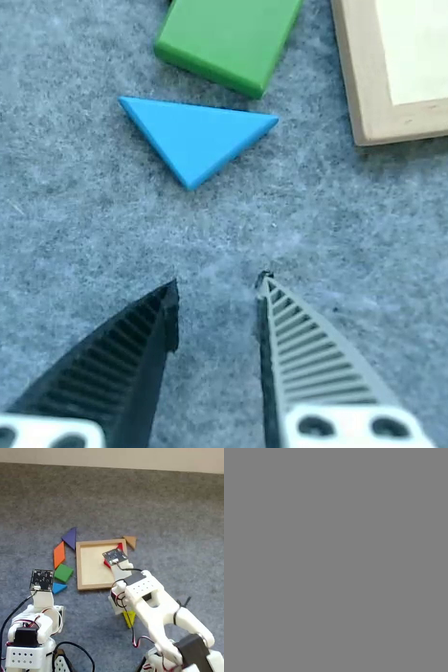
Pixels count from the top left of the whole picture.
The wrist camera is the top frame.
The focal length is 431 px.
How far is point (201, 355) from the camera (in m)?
0.125
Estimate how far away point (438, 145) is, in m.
0.129
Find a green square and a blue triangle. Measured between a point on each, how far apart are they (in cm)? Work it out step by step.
Green square: pixel (230, 32), depth: about 12.2 cm
Blue triangle: pixel (196, 139), depth: about 12.2 cm
Difference across the image: about 3.1 cm
Depth difference = 12.2 - 12.2 = 0.0 cm
Straight-line distance = sqrt(difference across the image^2 + depth difference^2) = sqrt(3.1^2 + 0.0^2) = 3.1 cm
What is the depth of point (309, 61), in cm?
13.1
